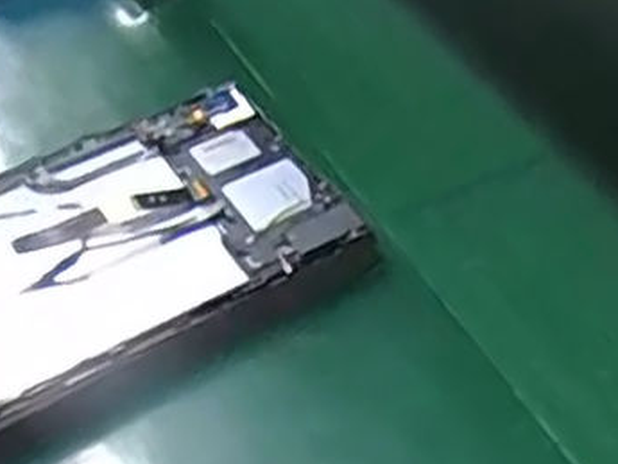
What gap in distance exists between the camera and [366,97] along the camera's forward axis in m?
1.063

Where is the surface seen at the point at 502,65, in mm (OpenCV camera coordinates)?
(191, -164, 1087)

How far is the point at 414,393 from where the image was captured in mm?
527

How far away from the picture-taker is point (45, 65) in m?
0.741

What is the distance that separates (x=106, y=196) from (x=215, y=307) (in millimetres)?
94

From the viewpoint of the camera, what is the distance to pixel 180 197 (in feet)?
1.913

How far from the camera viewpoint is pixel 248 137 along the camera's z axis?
0.621 meters

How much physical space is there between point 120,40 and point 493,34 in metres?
0.439

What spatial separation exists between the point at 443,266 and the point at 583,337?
0.259ft

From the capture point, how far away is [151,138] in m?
0.621

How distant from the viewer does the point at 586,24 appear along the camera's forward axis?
3.561ft

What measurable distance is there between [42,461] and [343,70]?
0.608m

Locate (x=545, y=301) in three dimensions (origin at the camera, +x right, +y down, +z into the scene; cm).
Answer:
(12.1, 3.6, 56.9)

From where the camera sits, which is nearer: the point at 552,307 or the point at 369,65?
the point at 552,307

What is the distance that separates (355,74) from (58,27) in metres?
0.348

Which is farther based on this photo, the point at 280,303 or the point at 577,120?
the point at 577,120

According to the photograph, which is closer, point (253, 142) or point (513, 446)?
point (513, 446)

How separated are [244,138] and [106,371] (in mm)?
163

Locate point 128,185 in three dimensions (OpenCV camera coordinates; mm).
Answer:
(-94, -24, 587)

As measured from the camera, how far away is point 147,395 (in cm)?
51.8

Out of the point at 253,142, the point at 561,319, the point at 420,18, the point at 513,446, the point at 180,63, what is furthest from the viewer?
the point at 420,18

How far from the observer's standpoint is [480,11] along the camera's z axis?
3.459ft

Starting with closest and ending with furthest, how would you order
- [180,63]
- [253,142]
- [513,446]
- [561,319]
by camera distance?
[513,446] → [561,319] → [253,142] → [180,63]
